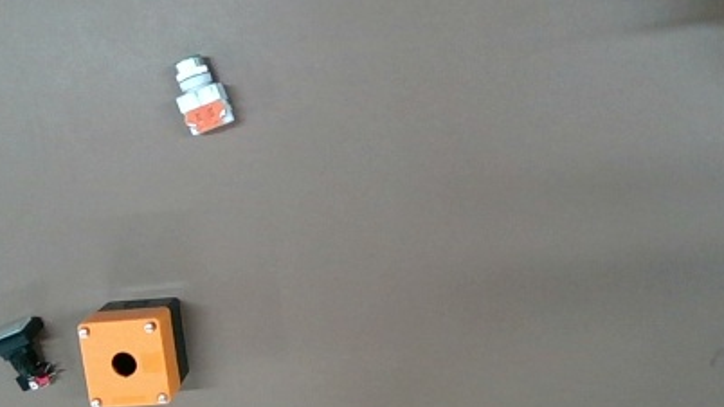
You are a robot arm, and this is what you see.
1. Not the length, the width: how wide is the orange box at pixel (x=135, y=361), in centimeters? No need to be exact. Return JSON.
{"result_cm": 9}
